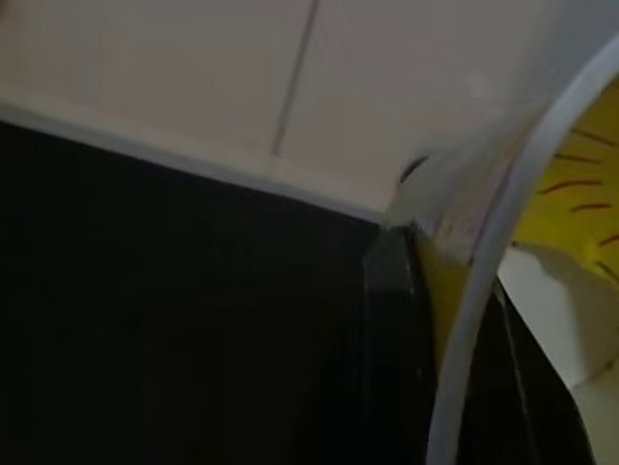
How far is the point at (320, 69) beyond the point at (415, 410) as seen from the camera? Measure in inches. 19.0 inches
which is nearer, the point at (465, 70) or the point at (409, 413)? the point at (409, 413)
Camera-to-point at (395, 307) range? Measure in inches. 3.1 inches
